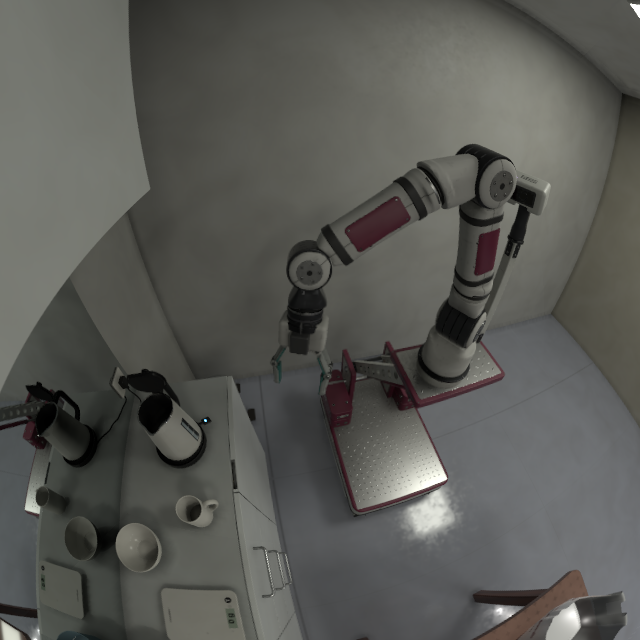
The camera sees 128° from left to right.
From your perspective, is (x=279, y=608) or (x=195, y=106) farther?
(x=195, y=106)

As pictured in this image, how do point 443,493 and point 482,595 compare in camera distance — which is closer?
point 482,595

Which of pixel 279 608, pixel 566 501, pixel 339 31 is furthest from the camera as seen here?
pixel 566 501

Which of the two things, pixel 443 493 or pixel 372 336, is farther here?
pixel 372 336

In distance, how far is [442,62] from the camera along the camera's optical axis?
0.898 meters

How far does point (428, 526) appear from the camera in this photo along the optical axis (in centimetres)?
123.2

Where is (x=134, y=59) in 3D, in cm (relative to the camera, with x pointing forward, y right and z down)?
(64.4, -77.1, -108.2)

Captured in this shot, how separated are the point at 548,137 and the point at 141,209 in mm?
2501

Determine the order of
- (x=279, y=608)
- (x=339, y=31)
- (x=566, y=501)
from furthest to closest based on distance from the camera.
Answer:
1. (x=566, y=501)
2. (x=339, y=31)
3. (x=279, y=608)

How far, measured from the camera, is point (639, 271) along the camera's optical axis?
1.352 metres

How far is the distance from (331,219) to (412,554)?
1.852 meters

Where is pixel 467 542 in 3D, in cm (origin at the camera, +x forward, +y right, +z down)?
(111.7, 83.5, 126.0)

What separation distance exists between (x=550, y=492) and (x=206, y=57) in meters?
3.039

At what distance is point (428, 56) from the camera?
87.7 cm

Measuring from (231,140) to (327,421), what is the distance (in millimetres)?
1527

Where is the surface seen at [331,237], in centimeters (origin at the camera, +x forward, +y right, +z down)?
(40.9, 1.7, -12.1)

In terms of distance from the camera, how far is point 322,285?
446 millimetres

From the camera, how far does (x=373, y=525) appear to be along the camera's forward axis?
127.0cm

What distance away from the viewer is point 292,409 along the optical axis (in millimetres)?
1862

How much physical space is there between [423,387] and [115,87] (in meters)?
1.037

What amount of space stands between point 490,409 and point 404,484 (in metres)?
1.007

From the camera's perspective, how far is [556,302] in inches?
97.25

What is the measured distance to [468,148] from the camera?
379 mm
